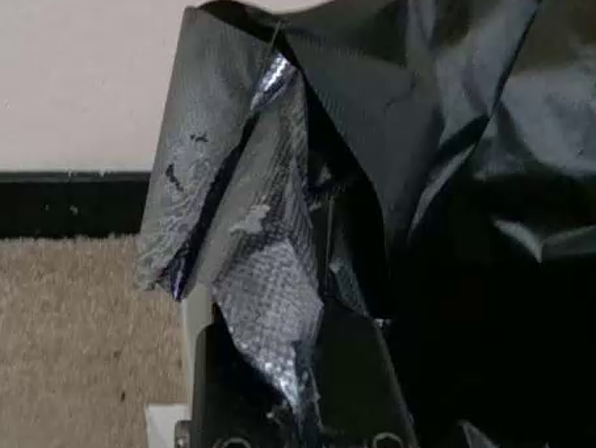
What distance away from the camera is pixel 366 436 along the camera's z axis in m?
0.109

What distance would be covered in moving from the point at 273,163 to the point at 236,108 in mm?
16

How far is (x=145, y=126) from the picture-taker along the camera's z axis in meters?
0.565

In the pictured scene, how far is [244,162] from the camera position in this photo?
0.465 feet

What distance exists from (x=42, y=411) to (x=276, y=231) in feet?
1.341

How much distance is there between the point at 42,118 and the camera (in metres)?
0.535

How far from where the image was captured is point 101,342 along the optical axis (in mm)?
529

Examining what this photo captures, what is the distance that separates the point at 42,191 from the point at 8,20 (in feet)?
0.410

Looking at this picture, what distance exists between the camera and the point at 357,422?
0.111 metres

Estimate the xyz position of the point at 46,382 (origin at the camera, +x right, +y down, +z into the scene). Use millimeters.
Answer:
(-201, 96, 490)

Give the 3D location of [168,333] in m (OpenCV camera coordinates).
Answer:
(-0.114, 0.072, 0.551)

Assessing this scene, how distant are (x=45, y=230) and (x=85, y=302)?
0.075 m

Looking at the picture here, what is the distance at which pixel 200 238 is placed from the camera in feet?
0.464

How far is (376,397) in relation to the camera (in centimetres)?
11.6

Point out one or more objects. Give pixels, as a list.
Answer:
- film [282,325]
